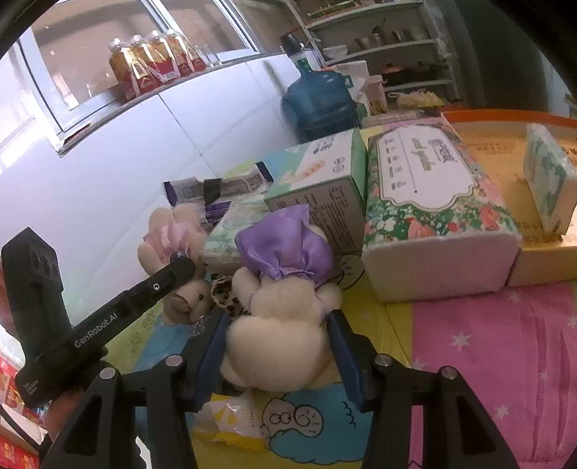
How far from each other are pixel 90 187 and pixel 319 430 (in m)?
0.43

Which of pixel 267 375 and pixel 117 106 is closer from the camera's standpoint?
pixel 267 375

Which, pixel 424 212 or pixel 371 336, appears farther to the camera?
pixel 371 336

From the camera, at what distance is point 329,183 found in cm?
13.9

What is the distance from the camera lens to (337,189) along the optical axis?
140 millimetres

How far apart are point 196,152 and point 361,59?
182.1cm

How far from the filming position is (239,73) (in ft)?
2.12

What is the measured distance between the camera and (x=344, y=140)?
166 millimetres

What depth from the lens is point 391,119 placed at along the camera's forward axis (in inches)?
31.54

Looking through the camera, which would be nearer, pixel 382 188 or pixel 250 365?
pixel 250 365

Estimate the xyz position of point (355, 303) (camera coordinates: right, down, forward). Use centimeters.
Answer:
(4.4, 4.5, 14.5)

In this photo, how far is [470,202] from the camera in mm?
86

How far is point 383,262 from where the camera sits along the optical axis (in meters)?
0.11

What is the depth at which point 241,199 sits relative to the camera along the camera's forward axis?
8.17 inches

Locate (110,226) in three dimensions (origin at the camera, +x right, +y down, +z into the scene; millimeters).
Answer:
(-296, -19, 310)

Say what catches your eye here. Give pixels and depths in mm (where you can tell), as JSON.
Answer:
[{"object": "floral tissue block", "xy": [435, 218], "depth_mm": 91}, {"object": "yellow packet", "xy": [229, 425], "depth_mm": 92}, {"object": "green box", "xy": [321, 187], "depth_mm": 143}, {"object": "orange tray", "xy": [550, 252]}, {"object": "pink rabbit", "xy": [171, 229], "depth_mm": 187}, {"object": "purple dress", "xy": [282, 248], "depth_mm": 120}]

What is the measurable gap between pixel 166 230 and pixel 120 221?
23.3cm
